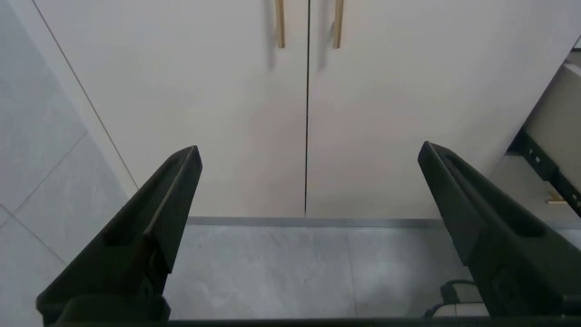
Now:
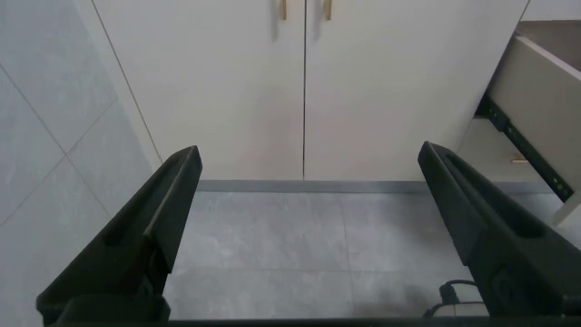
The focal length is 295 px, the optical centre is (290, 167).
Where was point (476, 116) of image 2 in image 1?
[510, 152]
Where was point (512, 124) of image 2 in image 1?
[561, 173]
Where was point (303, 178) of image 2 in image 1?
[305, 215]
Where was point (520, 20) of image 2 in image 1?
[574, 47]
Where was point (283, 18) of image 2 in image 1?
[282, 46]
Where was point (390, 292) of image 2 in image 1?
out of view
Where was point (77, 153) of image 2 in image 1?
[26, 212]
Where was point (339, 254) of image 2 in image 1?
[345, 305]
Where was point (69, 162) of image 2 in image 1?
[13, 225]
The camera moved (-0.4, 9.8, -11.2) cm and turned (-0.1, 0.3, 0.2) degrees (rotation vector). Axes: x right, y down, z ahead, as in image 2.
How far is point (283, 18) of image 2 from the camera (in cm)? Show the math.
Match in image 1: (282, 46)
Lens distortion: small
Without the rotation = (282, 46) rotated by (0.1, -0.3, -0.2) degrees = (280, 45)
Disparity in y = 45 − 18 = 27 px
Pixels from centre = 45 − 167 = -122 px
Depth = (focal length × move down − pixels from centre × move ahead) ÷ disparity = (295 × 9.8 − (-122) × (-11.2)) ÷ 27 = (2891 − 1366.4) ÷ 27 = 1524.6 ÷ 27 = 56.5 cm
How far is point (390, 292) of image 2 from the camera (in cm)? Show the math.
Match in image 1: out of view, so can't triangulate
Estimated depth ≈ 79.4 cm
